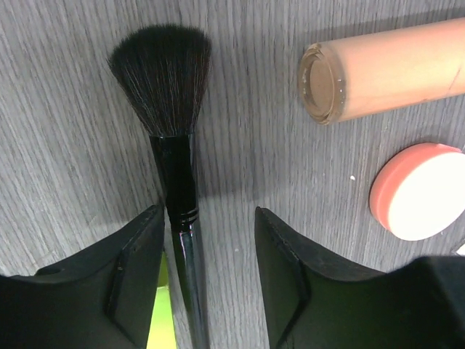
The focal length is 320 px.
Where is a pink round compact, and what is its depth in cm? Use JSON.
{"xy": [423, 188], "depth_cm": 16.3}
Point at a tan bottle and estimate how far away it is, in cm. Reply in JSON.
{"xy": [374, 73], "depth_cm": 11.5}
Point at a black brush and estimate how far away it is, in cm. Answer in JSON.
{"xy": [158, 61], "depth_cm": 11.7}
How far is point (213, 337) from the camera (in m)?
0.20
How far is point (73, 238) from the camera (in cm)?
14.6
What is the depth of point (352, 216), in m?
0.18
